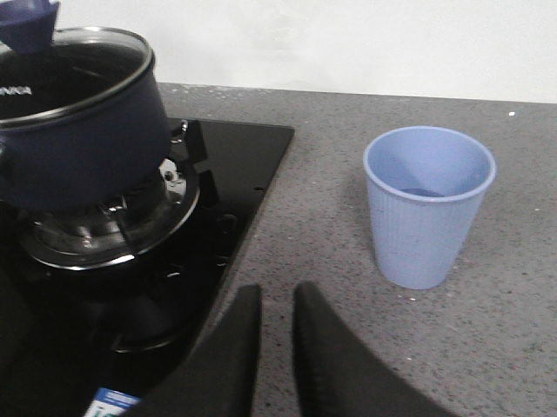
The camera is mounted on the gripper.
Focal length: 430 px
(1) From the viewpoint of someone looking back toward the camera, is the pale blue ribbed cup at <432, 174> on their right or left?
A) left B) right
Solution: A
(2) Should a centred tool travel towards or away from the left side of the frame to grab the pale blue ribbed cup at <432, 174>?
A) towards B) away from
Solution: B
